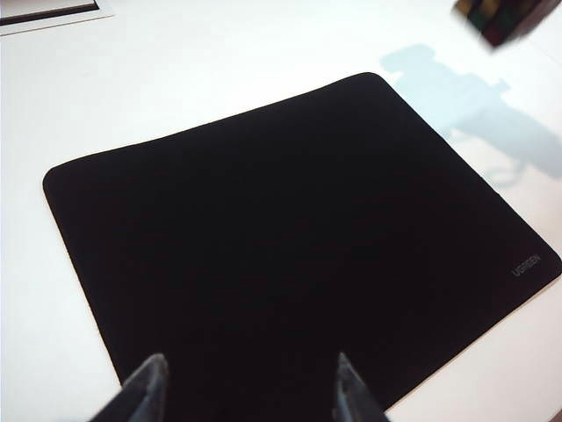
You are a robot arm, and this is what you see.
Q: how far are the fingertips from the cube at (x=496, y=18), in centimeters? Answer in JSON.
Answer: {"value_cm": 37.2}
